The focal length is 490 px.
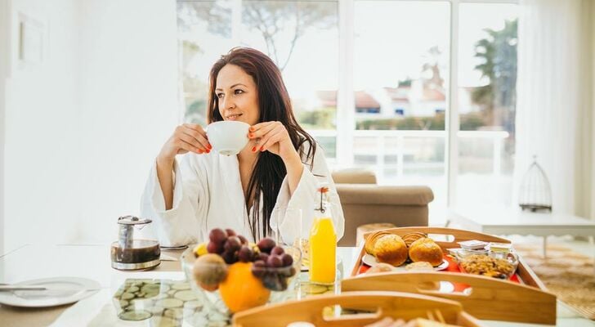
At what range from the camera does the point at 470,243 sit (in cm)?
117

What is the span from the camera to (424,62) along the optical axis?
15.8ft

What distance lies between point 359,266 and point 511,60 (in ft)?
14.6

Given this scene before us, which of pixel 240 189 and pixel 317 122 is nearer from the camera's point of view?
pixel 240 189

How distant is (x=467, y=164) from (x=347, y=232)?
8.24 ft

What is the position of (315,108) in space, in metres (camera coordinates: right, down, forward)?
(0.17, -0.54, 4.80)

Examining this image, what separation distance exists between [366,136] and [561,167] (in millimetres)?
1862

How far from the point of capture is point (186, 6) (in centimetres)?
461

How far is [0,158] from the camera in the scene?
302 centimetres

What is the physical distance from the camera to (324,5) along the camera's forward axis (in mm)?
4715

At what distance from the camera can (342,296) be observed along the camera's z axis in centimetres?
72

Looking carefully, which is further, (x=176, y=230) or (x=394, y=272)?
(x=176, y=230)

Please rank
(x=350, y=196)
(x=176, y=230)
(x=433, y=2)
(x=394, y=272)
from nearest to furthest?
(x=394, y=272)
(x=176, y=230)
(x=350, y=196)
(x=433, y=2)

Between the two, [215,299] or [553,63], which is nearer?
[215,299]

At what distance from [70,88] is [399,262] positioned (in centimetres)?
384

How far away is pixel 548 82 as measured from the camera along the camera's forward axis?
181 inches

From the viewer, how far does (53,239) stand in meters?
3.79

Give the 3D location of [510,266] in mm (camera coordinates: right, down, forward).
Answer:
(424, 206, 975)

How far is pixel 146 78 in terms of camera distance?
4.39 metres

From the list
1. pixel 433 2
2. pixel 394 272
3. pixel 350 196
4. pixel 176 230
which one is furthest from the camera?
pixel 433 2

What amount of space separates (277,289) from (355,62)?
4241 mm

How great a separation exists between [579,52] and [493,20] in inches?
33.2

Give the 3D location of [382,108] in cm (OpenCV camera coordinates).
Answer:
(85, -55, 487)
